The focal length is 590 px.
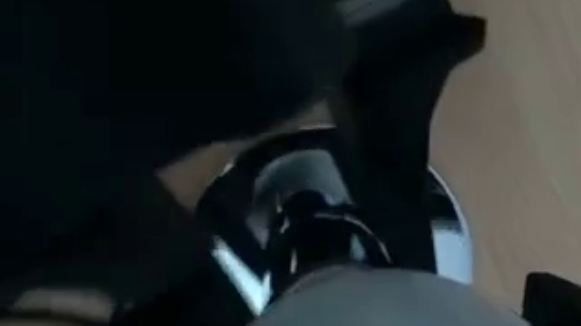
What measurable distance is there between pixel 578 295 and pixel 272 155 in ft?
0.37

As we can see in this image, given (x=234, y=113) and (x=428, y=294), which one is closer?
(x=234, y=113)

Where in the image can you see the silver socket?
(341, 223)

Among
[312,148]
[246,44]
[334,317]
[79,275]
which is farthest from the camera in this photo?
[312,148]

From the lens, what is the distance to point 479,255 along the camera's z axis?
20.9cm

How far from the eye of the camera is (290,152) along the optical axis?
0.617ft

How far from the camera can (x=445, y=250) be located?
0.20 m

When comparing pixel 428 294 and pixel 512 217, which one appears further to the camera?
pixel 512 217

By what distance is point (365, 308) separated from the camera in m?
0.08

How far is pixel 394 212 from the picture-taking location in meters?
0.13

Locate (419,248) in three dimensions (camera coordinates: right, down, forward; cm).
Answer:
(3.0, 2.0, 13.4)

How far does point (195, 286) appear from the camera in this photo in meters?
0.10

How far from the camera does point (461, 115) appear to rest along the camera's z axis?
0.20 metres

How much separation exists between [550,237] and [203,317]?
160mm

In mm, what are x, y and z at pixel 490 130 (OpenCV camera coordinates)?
(70, -11, 204)

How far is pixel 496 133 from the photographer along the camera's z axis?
0.670ft

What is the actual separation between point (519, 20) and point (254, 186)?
0.345ft

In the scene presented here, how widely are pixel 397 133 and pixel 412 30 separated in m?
0.02
